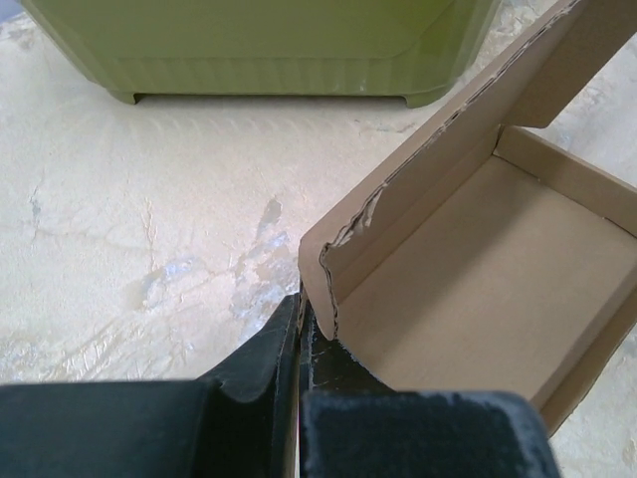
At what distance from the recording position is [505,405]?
0.033 meters

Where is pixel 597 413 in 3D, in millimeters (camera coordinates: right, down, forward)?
(161, 101, 226)

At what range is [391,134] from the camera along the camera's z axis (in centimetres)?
31.4

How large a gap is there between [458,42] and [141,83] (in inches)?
9.43

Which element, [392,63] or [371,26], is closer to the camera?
[371,26]

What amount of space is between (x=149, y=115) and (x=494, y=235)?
0.978ft

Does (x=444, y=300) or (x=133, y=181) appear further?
(x=133, y=181)

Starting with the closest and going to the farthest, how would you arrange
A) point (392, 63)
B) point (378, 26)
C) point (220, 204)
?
1. point (378, 26)
2. point (392, 63)
3. point (220, 204)

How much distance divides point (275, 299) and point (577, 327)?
0.195m

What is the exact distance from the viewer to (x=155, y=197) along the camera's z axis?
302 mm

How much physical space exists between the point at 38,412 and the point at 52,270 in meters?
0.305

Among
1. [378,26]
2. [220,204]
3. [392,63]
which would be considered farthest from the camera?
[220,204]

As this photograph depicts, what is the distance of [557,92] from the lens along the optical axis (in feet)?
0.764

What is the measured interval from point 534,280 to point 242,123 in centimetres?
25.3

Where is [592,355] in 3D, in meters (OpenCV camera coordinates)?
(0.164, 0.069, 0.234)

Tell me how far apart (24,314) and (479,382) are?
0.308 m

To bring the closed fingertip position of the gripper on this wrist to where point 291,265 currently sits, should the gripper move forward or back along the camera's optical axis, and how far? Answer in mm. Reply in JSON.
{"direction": "forward", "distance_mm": 125}

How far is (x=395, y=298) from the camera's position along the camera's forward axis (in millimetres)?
257

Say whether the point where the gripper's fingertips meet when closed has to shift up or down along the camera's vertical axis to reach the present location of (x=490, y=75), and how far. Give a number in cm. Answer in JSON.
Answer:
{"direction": "up", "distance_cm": 8.6}

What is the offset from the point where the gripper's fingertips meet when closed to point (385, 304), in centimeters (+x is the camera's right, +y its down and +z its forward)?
(4.8, 1.6, 10.8)

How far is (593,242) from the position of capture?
0.860 feet

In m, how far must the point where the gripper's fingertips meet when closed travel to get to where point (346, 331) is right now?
0.110

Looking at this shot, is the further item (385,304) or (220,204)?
(220,204)

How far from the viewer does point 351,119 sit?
32.2 centimetres

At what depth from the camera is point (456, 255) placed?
26.6 centimetres

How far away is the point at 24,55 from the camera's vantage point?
14.70 inches

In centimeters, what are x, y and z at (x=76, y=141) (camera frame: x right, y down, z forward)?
(-21.2, -8.6, 32.8)
